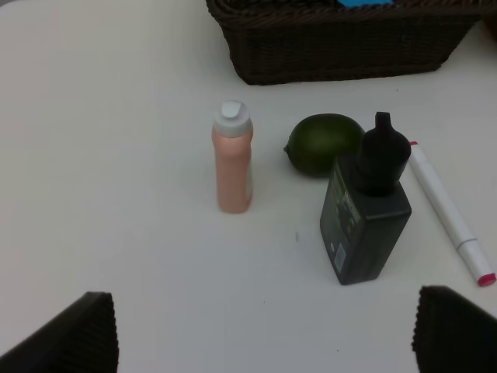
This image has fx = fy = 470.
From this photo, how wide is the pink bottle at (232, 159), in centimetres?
About 3 cm across.
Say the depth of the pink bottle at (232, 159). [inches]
15 in from the camera.
